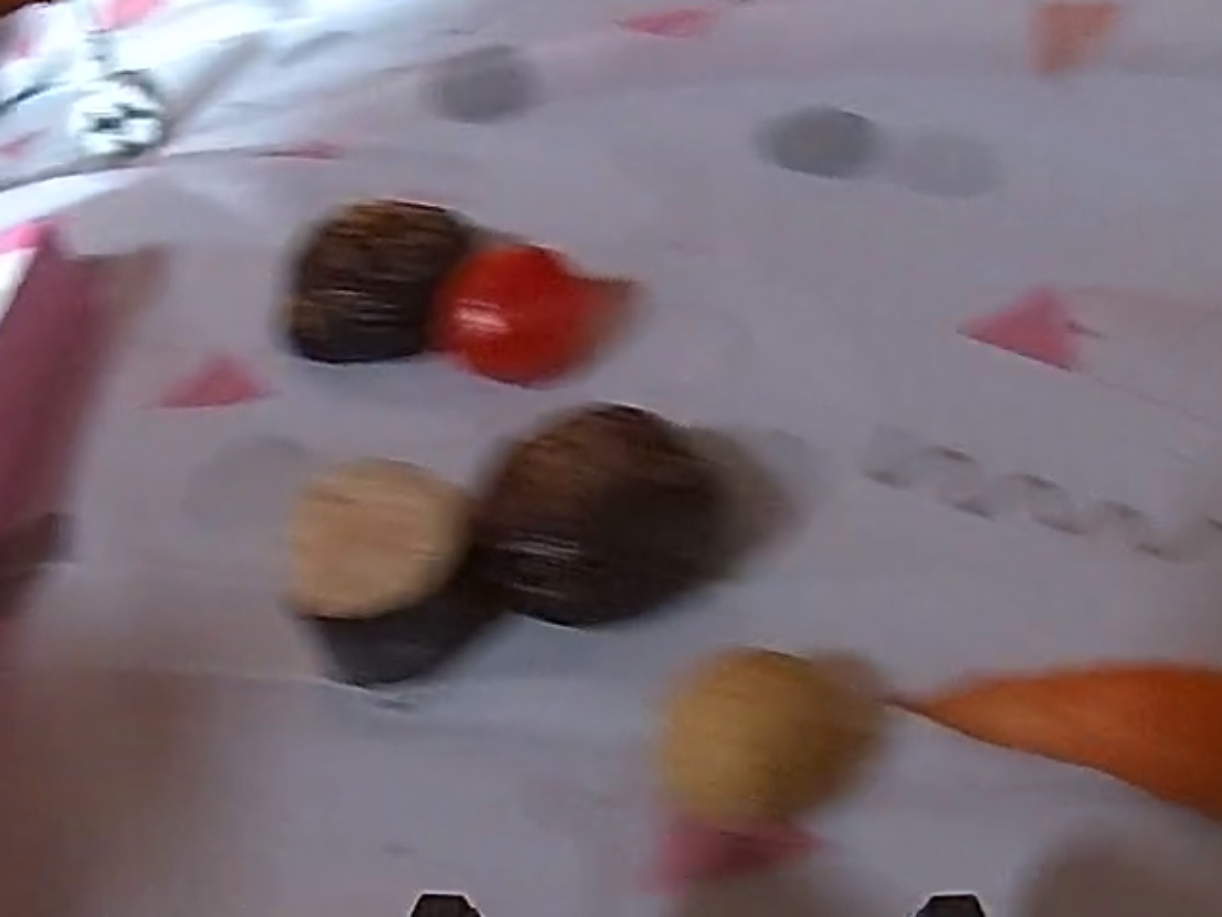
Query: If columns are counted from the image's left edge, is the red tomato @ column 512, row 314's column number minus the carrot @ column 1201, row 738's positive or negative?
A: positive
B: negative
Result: B: negative
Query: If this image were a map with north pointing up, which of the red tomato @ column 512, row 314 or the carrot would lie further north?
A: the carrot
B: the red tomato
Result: B: the red tomato
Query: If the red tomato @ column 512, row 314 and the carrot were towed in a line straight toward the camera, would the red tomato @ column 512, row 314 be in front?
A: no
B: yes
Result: A: no
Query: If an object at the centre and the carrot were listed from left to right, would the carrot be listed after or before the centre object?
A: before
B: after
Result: B: after
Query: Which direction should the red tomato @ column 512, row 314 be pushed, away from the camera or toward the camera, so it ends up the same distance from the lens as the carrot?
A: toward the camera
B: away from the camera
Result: A: toward the camera
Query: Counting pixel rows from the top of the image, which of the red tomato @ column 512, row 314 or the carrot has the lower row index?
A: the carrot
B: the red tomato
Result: B: the red tomato
